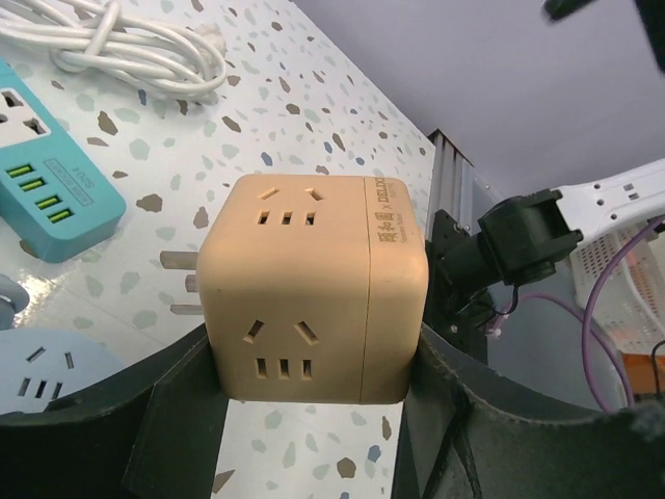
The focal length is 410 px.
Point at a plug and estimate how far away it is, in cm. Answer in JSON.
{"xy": [313, 270], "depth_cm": 9.6}
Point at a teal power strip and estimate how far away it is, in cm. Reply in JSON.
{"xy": [58, 202], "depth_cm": 22.6}
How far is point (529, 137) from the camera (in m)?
0.67
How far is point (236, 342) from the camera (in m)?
0.11
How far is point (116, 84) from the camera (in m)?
0.32
